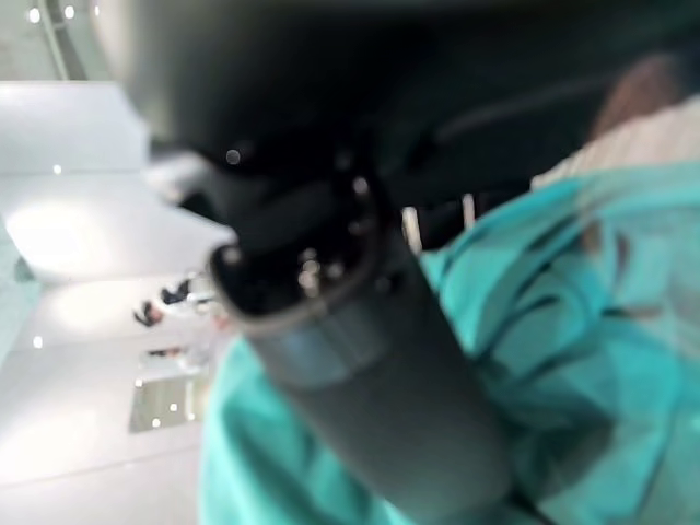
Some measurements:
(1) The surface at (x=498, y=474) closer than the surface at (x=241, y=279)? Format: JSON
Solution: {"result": false}
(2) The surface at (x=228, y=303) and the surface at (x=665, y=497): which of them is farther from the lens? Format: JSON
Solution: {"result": "surface at (x=665, y=497)"}
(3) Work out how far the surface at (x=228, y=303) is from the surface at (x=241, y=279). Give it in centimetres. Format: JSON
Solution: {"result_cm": 0.5}
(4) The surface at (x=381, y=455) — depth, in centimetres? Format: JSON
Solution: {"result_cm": 7.8}
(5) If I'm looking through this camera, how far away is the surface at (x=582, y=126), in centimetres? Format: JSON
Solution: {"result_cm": 6.7}
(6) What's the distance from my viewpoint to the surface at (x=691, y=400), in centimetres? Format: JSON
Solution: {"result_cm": 9.2}
